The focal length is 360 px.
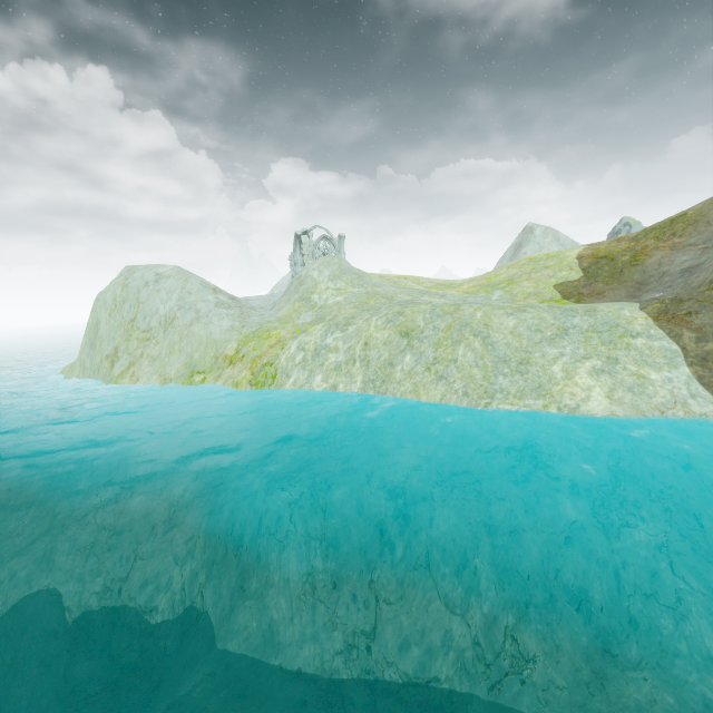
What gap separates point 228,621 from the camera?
12.2 meters

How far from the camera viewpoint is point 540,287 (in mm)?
23203

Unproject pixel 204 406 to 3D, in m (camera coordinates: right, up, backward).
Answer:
(-8.72, -2.84, -20.44)

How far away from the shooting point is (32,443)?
2130cm

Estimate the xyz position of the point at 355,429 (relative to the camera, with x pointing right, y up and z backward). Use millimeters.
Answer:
(-25, -3240, -15828)

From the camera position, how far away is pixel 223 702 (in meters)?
9.87

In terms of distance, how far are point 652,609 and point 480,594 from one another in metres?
3.98

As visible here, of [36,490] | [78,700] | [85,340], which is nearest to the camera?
[78,700]

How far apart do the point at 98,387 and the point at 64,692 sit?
63.1 feet

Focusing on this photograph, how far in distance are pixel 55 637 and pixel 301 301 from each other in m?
20.4

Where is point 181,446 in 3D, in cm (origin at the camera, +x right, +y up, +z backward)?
(-921, -471, -1872)

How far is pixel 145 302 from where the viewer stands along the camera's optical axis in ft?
89.0

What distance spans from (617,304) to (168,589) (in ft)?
74.6

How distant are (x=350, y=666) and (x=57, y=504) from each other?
53.9 ft

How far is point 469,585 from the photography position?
10.5m

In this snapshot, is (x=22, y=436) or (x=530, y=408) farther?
(x=22, y=436)

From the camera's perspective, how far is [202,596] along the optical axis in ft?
44.4

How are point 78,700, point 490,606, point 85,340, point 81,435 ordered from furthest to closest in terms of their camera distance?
1. point 85,340
2. point 81,435
3. point 78,700
4. point 490,606

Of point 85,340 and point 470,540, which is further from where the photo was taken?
point 85,340

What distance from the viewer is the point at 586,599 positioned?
30.0 feet

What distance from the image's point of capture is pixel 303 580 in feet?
38.3

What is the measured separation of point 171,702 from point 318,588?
502cm

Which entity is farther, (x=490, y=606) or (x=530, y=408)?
(x=530, y=408)
